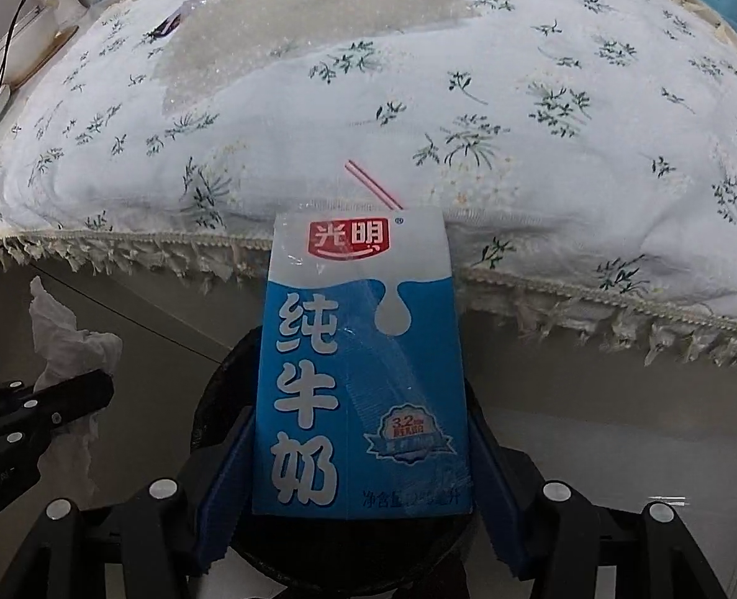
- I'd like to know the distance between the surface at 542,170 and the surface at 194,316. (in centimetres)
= 60.4
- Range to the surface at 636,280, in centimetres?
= 14.4
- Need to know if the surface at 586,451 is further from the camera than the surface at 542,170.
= Yes.
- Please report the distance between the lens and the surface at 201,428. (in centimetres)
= 34.0
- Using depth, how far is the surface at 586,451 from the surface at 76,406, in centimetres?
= 102.1
